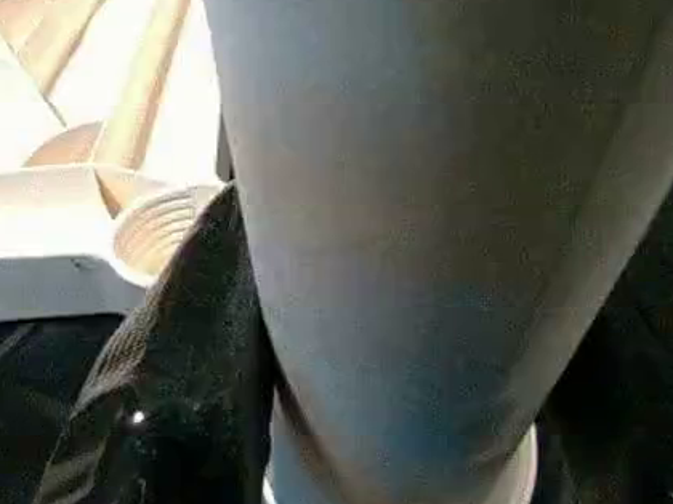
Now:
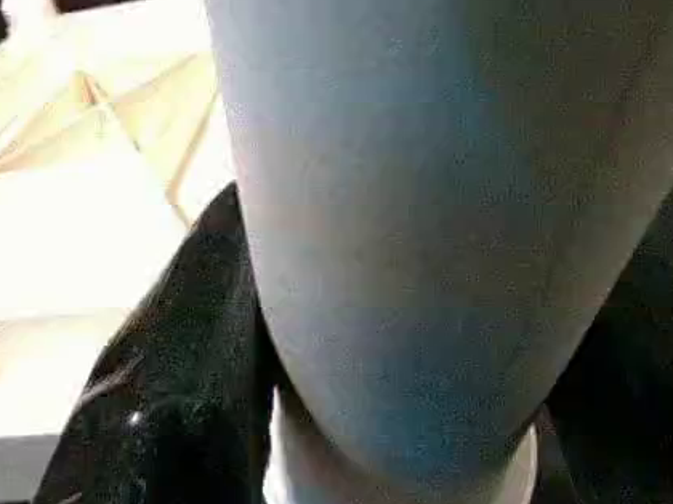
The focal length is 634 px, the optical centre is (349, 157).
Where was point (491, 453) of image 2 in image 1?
on the gripper
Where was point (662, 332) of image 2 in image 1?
on the gripper
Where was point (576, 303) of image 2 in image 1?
on the gripper
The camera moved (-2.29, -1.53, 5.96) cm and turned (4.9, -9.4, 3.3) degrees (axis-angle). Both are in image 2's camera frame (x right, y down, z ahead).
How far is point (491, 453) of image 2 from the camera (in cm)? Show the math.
Same point in image 1: it moves with the camera, so can't triangulate
Depth by eye: about 8.6 cm
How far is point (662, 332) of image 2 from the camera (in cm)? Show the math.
Same point in image 1: it moves with the camera, so can't triangulate
Depth by eye: about 7.0 cm
